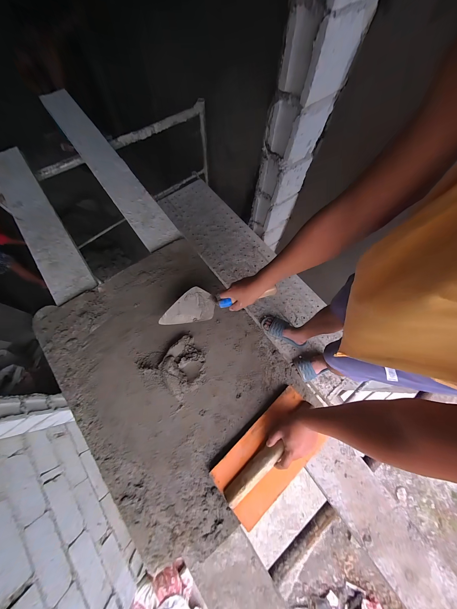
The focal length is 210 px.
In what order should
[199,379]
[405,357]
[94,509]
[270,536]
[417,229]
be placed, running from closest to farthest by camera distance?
[417,229] → [405,357] → [199,379] → [94,509] → [270,536]

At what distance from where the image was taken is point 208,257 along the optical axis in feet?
4.567

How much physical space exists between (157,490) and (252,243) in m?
1.304

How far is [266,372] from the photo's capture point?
0.674 m

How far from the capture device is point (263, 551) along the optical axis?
1.757 m

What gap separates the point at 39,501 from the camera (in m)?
1.350

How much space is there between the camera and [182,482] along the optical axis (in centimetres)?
56.7

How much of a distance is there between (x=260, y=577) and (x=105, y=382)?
2.137 feet

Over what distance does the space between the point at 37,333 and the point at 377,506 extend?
1.144 m

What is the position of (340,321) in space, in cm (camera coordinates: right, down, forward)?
(42.7, 6.7, 80.1)

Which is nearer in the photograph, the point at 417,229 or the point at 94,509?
the point at 417,229

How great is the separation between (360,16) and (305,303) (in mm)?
1062

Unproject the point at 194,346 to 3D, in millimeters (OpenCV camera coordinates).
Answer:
(-113, 138, 693)

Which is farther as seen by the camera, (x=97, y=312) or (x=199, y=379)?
(x=97, y=312)

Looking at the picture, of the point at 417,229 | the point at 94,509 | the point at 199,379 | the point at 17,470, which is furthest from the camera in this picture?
the point at 94,509

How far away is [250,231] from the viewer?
146.7 cm

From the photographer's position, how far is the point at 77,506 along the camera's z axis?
1.535 m

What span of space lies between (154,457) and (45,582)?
1408 mm

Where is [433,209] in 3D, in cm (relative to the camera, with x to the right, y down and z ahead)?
(20.8, -9.7, 21.3)

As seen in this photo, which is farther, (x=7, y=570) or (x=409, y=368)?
(x=7, y=570)

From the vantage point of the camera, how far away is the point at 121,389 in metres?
0.641

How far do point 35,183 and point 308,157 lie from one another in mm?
1317

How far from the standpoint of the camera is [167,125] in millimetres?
1270
